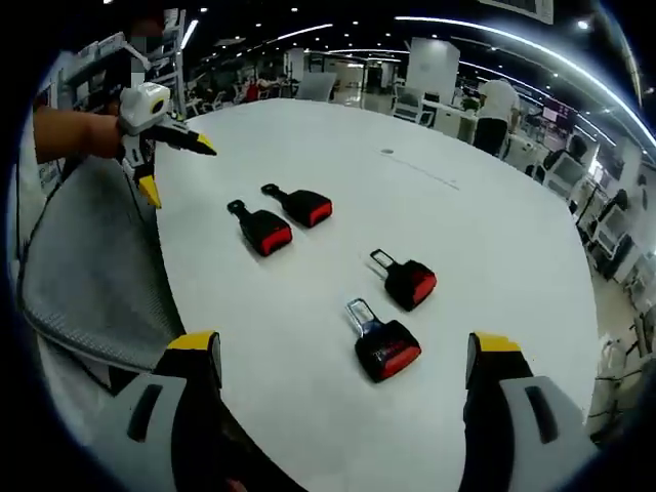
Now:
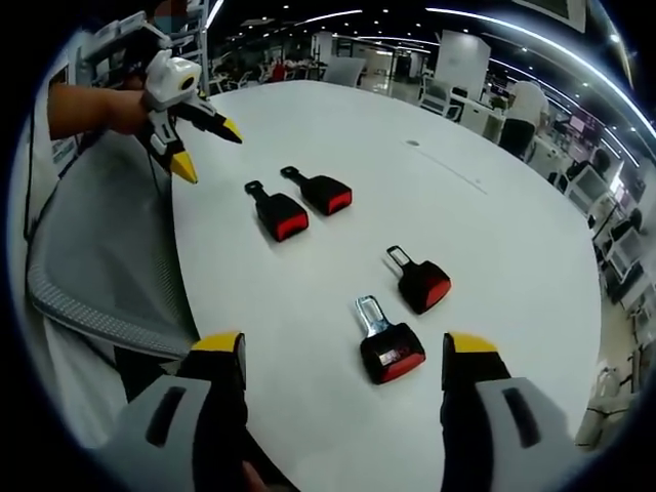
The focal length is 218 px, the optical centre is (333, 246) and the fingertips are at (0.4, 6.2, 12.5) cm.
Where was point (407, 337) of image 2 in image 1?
[400, 333]
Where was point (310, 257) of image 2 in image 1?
[295, 268]
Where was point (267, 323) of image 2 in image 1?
[258, 331]
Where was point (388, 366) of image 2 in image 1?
[385, 363]
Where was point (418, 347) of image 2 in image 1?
[413, 342]
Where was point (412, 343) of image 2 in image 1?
[406, 339]
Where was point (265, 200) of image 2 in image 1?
[248, 217]
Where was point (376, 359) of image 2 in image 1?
[372, 358]
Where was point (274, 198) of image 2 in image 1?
[256, 215]
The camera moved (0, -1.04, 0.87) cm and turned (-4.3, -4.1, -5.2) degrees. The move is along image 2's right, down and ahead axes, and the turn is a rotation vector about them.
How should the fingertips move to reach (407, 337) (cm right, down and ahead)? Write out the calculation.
Match in image 1: (400, 333)
Lens distortion: too large to triangulate
Estimated depth ≈ 18.0 cm
Right of the camera ≈ 6.8 cm
Down from the camera ≈ 8.4 cm
Offset = (right, down, depth) - fingertips = (6.8, 8.4, 18.0) - (0.4, 6.2, 12.5) = (6.4, 2.2, 5.5) cm
Between the fingers? no
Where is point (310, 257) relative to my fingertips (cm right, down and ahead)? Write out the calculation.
Match in image 1: (295, 268)
Lens distortion: small
Corrected for the turn = (295, 268) rotated by (4.3, 4.1, 5.2) degrees = (310, 249)
Disparity in y = 249 - 257 = -8 px, too small to triangulate
Estimated depth ≈ 27.3 cm
Right of the camera ≈ -3.0 cm
Down from the camera ≈ 1.5 cm
Offset = (right, down, depth) - fingertips = (-3.0, 1.5, 27.3) - (0.4, 6.2, 12.5) = (-3.4, -4.7, 14.8) cm
Between the fingers? no
